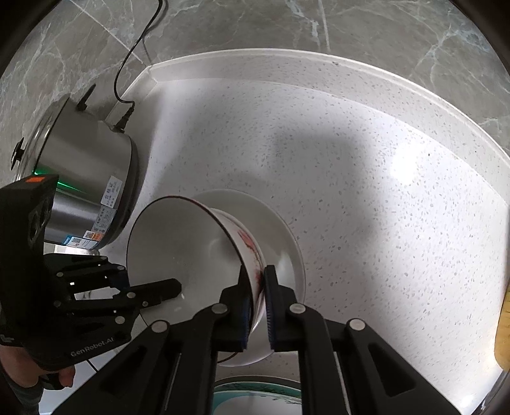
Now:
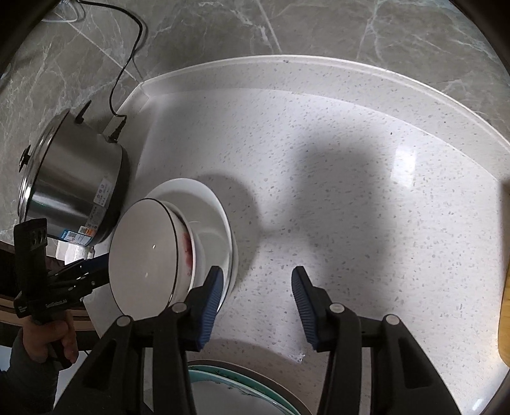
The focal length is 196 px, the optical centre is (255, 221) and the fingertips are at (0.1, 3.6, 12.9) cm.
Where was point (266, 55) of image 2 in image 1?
[312, 52]
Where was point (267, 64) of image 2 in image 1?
[312, 62]
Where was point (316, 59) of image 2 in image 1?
[367, 68]
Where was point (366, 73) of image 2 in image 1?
[417, 94]
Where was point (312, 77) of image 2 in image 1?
[359, 85]
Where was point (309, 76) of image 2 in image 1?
[356, 83]
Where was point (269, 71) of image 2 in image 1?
[312, 69]
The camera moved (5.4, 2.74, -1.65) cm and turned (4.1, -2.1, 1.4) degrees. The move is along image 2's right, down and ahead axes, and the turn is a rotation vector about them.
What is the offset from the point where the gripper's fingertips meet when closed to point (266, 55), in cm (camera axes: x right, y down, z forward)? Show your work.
Match in image 1: (312, 52)
Lens distortion: too large to triangulate
Depth ≈ 19.1 cm
Right of the camera ≈ 1.4 cm
Down from the camera ≈ -22.0 cm
Offset = (right, down, depth) - fingertips = (1.4, -22.0, 19.1) - (0.1, 3.6, 12.9) = (1.3, -25.6, 6.2) cm
Between the fingers? no
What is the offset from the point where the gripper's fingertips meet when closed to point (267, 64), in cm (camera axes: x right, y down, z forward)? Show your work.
Match in image 1: (312, 62)
Lens distortion: too large to triangulate
Depth ≈ 19.8 cm
Right of the camera ≈ 1.6 cm
Down from the camera ≈ -20.8 cm
Offset = (right, down, depth) - fingertips = (1.6, -20.8, 19.8) - (0.1, 3.6, 12.9) = (1.5, -24.4, 6.9) cm
Between the fingers? no
